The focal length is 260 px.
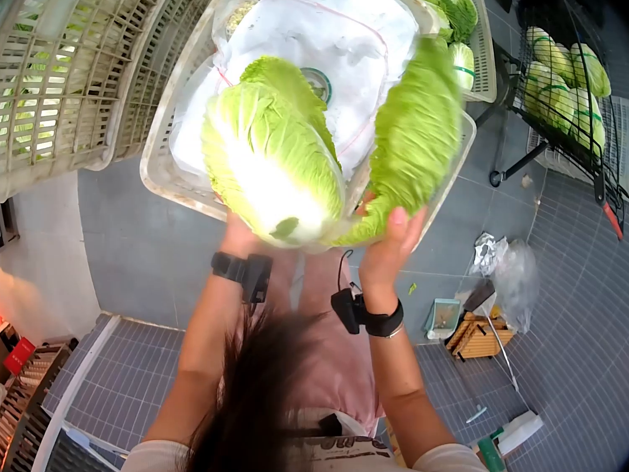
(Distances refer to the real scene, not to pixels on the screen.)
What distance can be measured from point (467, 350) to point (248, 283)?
6.604 feet

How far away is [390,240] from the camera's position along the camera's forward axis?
242 mm

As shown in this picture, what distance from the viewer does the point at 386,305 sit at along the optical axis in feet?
0.975

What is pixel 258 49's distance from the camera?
0.375 metres

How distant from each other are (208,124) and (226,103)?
0.034 m

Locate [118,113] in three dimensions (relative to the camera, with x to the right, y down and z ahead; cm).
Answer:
(-37.6, -24.6, 35.1)

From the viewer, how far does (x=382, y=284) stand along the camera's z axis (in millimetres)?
284

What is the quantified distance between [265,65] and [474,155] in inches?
56.87

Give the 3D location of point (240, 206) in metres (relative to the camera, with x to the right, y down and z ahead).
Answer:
(-0.083, -0.033, 0.282)

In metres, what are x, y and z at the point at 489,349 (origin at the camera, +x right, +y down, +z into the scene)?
(1.472, 0.919, 1.615)

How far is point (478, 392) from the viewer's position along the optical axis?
1299 mm

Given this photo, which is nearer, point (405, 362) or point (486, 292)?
point (405, 362)

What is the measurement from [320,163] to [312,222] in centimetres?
6.2

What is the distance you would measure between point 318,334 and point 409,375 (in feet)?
0.745

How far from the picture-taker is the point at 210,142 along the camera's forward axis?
0.256 meters

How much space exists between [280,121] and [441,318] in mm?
1891

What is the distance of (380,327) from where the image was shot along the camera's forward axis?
307mm

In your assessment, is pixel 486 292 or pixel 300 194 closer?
pixel 300 194

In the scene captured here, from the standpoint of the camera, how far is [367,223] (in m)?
0.243

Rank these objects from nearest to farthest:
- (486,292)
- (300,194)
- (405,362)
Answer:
(300,194) < (405,362) < (486,292)

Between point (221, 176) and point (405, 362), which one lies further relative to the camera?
point (405, 362)

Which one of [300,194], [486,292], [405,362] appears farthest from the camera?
[486,292]

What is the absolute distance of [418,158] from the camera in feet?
0.589
